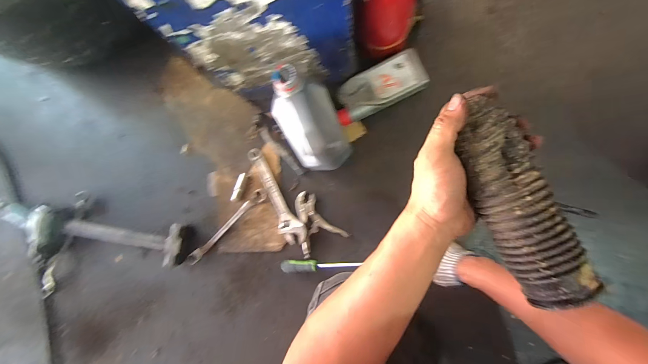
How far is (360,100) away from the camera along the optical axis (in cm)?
68.6

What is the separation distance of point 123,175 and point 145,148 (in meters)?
0.116

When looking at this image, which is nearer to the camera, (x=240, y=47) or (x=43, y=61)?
(x=240, y=47)

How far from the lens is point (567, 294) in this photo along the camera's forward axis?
24.2 centimetres

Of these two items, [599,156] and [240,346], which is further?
[240,346]

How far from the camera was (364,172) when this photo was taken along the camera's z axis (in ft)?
2.484

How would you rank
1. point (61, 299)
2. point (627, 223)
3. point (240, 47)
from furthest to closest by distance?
1. point (61, 299)
2. point (627, 223)
3. point (240, 47)

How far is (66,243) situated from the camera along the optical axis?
87.2cm

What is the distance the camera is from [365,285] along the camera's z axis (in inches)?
11.56

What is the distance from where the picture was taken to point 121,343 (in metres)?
0.873

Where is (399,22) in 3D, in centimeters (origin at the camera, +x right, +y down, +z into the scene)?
(17.1, -36.3, 62.6)

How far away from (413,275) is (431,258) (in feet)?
0.087

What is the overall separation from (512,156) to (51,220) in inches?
47.84

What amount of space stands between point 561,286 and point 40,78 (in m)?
1.385

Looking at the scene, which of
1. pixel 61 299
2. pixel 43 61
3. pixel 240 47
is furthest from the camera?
pixel 61 299

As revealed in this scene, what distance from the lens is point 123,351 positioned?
2.870 feet

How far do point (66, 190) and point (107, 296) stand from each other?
1.212ft

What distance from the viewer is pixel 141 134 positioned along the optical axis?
0.832 meters

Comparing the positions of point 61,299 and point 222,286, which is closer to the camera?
point 222,286

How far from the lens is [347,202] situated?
757 mm

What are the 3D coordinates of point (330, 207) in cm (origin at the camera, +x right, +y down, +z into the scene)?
(1.9, 6.9, 75.8)

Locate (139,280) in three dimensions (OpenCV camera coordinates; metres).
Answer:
(-0.582, 0.311, 0.870)

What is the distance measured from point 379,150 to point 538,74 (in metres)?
0.438
